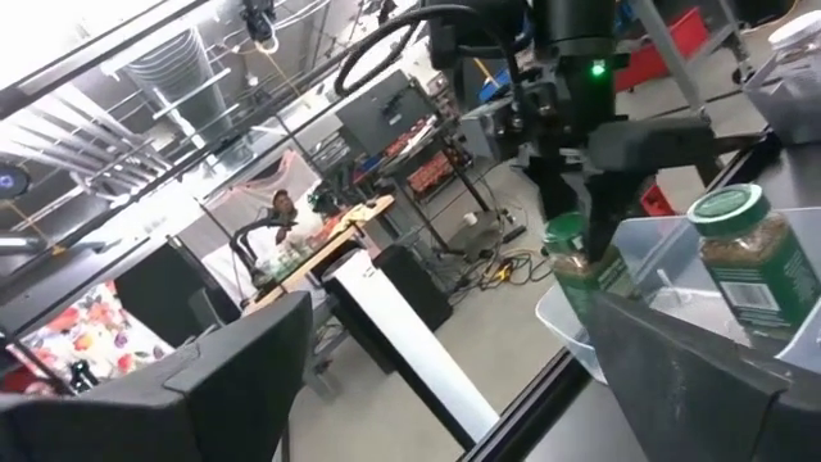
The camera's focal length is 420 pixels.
L/R offset from the gripper to the green-lidded jar located at (753, 257) (m) = 0.209 to the right
forward distance from the gripper tips along the gripper's axis to the green-lidded jar located at (753, 257) (m) = 0.150
